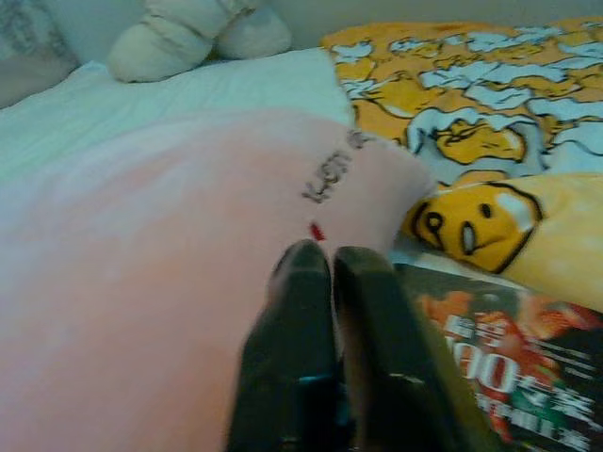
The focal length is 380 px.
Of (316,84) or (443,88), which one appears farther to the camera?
(316,84)

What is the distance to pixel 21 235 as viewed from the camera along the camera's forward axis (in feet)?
0.533

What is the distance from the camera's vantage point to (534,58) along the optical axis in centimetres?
74.5

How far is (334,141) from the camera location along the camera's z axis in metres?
0.241

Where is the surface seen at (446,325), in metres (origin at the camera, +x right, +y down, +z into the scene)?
(0.094, 0.066, 0.250)

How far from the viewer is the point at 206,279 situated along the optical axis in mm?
145

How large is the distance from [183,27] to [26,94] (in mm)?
413

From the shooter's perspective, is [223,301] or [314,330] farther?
[223,301]

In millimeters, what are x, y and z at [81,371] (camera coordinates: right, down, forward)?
(-69, 45, 118)

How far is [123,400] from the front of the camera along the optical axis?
0.376 feet

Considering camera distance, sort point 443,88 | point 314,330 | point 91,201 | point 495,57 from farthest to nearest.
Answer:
point 495,57
point 443,88
point 91,201
point 314,330

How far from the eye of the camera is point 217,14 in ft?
3.067

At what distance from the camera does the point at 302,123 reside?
0.240 m

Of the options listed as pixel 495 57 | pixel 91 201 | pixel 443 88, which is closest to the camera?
pixel 91 201

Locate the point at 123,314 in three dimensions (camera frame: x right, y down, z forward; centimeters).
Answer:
(-6.2, 3.1, 13.1)

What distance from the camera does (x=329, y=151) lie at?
0.231 meters

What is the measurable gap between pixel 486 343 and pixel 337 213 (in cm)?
12.6

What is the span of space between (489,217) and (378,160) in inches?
4.48

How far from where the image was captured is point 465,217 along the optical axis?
1.012 ft

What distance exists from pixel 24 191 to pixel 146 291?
0.098 meters

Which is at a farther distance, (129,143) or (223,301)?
(129,143)

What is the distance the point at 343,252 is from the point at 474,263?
0.236m

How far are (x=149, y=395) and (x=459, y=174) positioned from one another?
37.3cm
